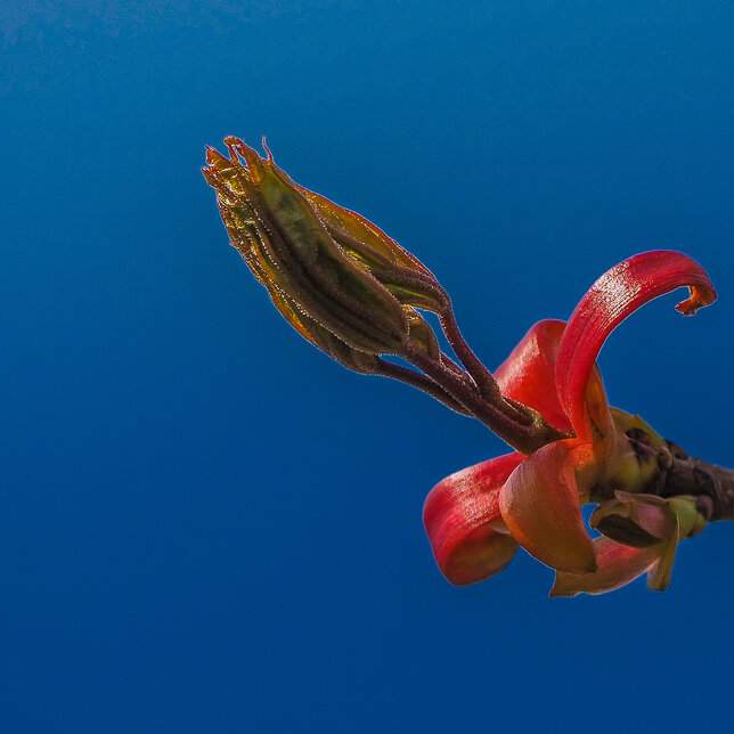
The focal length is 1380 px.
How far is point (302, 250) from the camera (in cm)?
13.1
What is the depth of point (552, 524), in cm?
13.7
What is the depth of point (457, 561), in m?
0.157
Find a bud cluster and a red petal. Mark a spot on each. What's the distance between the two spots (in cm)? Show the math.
Bud cluster: at (357, 291), depth ~ 13.6 cm
Red petal: at (613, 312), depth ~ 14.2 cm
Offset across the image ~ 2.6 cm
Depth offset = 14.2 - 13.6 = 0.6 cm
Total distance = sqrt(offset across the image**2 + depth offset**2) = sqrt(2.6**2 + 0.6**2) = 2.7 cm
